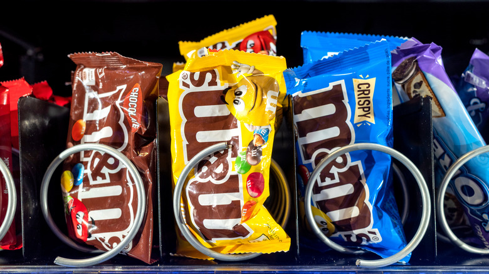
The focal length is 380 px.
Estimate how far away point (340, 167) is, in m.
0.249
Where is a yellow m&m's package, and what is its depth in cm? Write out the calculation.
Location: (234, 168)
Opposite edges: (225, 50), (229, 253)
Size in the image = sqrt((229 - 225)^2 + (253 - 50)^2) = 203 px
True size ≈ 12.3 cm
Distance from the camera = focal length * true size / size in the image = 380 * 12.3 / 203 = 23.0 cm
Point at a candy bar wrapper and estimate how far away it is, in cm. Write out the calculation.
Location: (336, 124)
Opposite edges: (338, 55), (355, 246)
Size in the image = sqrt((355 - 338)^2 + (246 - 55)^2) = 192 px
True size ≈ 12.6 cm
Distance from the camera = focal length * true size / size in the image = 380 * 12.6 / 192 = 24.9 cm
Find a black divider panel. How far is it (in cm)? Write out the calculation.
Location: (32, 171)
Opposite edges: (37, 262), (41, 101)
Size in the image = sqrt((41 - 37)^2 + (262 - 101)^2) = 161 px
True size ≈ 10.4 cm
Distance from the camera = focal length * true size / size in the image = 380 * 10.4 / 161 = 24.5 cm
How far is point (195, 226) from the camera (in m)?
0.230
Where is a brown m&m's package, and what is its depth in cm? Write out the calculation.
Location: (121, 129)
Opposite edges: (108, 249), (113, 54)
Size in the image = sqrt((113 - 108)^2 + (249 - 54)^2) = 195 px
True size ≈ 12.6 cm
Distance from the camera = focal length * true size / size in the image = 380 * 12.6 / 195 = 24.6 cm
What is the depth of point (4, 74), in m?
0.306
